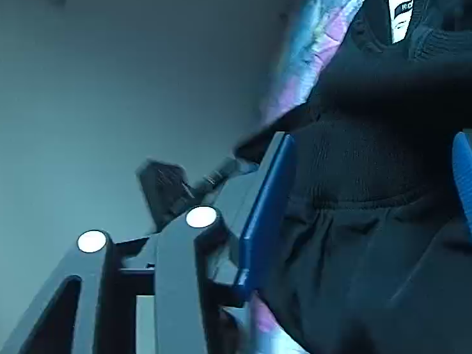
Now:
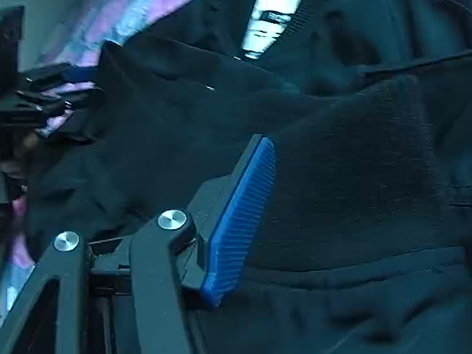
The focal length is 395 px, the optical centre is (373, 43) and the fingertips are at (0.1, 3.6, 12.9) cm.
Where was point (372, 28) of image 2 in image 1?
out of view
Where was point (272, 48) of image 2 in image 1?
[410, 28]
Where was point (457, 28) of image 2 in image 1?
out of view
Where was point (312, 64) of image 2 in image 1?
[438, 10]
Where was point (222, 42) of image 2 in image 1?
[377, 49]
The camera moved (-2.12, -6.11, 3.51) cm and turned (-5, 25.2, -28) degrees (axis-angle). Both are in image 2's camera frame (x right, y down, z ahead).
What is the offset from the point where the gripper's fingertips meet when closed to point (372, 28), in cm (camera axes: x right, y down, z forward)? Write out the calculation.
Match in image 1: out of view, so can't triangulate
Depth by eye: about 21.2 cm
Right of the camera = (x - centre x) * depth / focal length = (372 - 373) * 21.2 / 395 = -0.1 cm
Down from the camera = (y - centre y) * depth / focal length = (28 - 43) * 21.2 / 395 = -0.8 cm
From the fingertips = (right, down, depth) - fingertips = (-0.1, -0.8, 21.2) - (0.1, 3.6, 12.9) = (-0.2, -4.4, 8.3) cm
Between the fingers? no
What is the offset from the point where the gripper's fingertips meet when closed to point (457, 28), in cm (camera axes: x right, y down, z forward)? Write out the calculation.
Match in image 1: out of view, so can't triangulate
Depth by eye: about 19.2 cm
Right of the camera = (x - centre x) * depth / focal length = (457 - 373) * 19.2 / 395 = 4.1 cm
Down from the camera = (y - centre y) * depth / focal length = (28 - 43) * 19.2 / 395 = -0.7 cm
From the fingertips = (right, down, depth) - fingertips = (4.1, -0.7, 19.2) - (0.1, 3.6, 12.9) = (4.0, -4.3, 6.3) cm
Between the fingers? no
